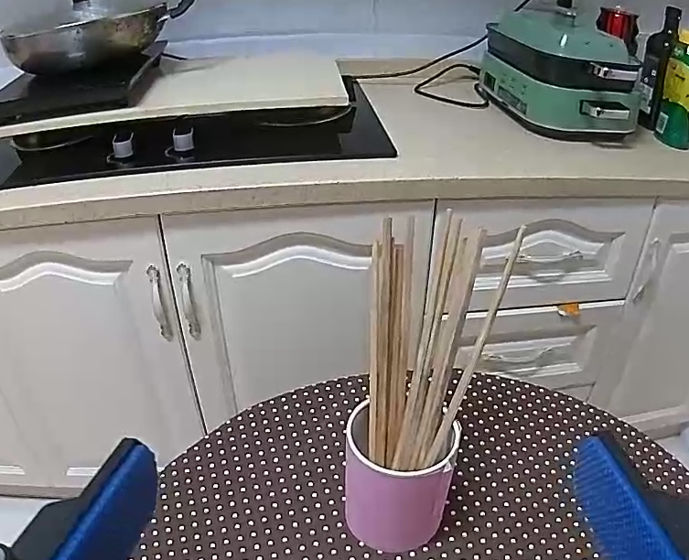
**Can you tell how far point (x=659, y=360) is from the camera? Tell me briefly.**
I'd estimate 109.4 centimeters.

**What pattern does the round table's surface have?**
Light dots on dark brown

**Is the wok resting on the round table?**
No, the wok is up by the stove on the counter.

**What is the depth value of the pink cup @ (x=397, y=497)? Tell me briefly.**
Its depth is about 36.5 centimeters.

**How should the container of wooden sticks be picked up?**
Grip it gently around its sides and keep it upright so the sticks don't fall out.

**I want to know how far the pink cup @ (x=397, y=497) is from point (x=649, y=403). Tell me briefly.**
roughly 107.9 centimeters

